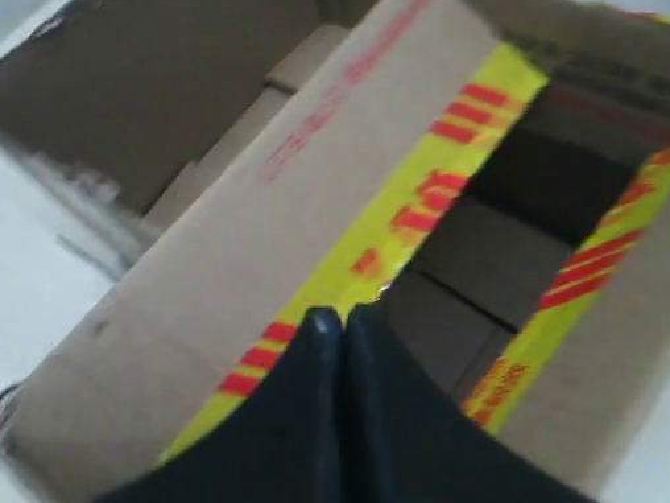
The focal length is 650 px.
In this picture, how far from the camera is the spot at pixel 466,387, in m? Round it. 0.43 m
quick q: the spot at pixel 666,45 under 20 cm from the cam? No
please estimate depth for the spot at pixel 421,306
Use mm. 467 mm
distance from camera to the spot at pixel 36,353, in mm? 523 mm
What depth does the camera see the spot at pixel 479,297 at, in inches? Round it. 18 in
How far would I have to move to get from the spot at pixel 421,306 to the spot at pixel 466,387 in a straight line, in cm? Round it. 6 cm
